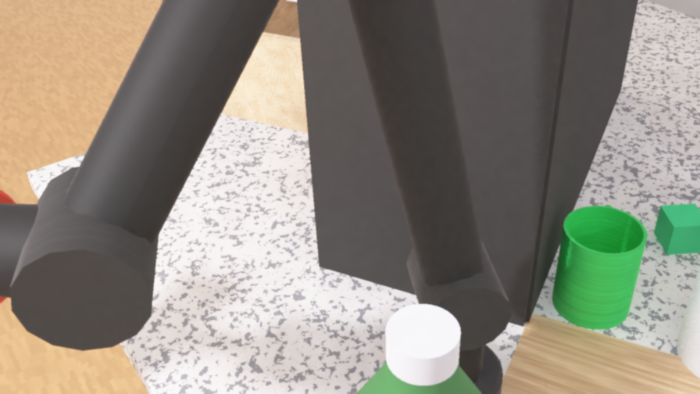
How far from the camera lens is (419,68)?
1.479ft

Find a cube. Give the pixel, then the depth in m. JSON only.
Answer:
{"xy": [679, 228], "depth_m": 0.786}

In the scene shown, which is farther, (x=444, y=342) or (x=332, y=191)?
(x=332, y=191)

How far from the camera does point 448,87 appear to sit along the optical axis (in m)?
0.474

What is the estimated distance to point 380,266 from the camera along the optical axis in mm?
769

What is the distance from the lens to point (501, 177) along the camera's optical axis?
64.5 cm

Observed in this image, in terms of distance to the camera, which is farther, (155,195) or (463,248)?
(463,248)

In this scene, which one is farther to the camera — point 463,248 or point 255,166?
point 255,166

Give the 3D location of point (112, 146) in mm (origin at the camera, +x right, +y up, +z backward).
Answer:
(-114, 24, -364)

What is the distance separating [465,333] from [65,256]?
324mm

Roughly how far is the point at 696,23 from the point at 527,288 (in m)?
0.804

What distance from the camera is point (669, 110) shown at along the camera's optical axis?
3.435 ft

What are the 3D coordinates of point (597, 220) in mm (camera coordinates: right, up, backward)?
(239, -22, -735)

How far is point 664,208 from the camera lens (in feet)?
2.658

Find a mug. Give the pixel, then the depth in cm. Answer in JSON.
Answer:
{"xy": [595, 275], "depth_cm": 68.7}

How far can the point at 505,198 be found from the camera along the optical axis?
0.655 metres

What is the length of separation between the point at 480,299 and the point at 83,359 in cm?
128.3

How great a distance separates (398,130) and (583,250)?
28.2 centimetres

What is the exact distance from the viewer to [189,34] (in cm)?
35.9
